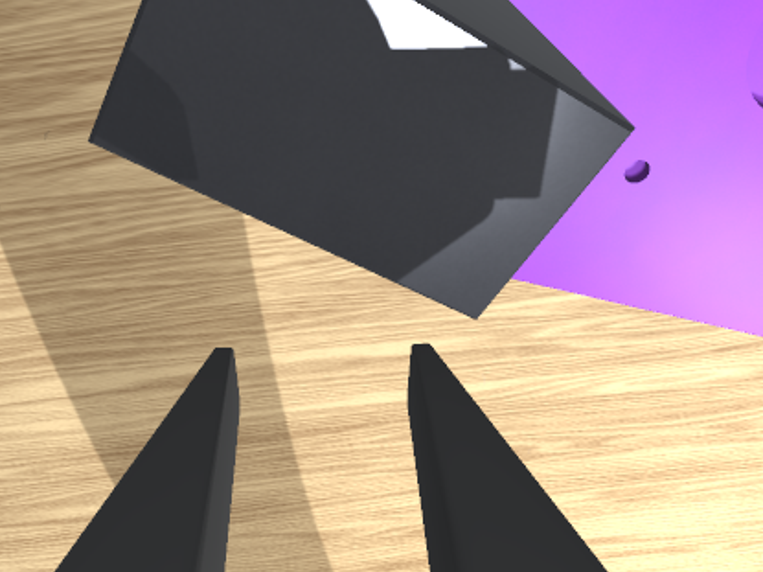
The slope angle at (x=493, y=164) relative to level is 0°.
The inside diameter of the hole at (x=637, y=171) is 0.01 m.
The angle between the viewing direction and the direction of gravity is 35°.
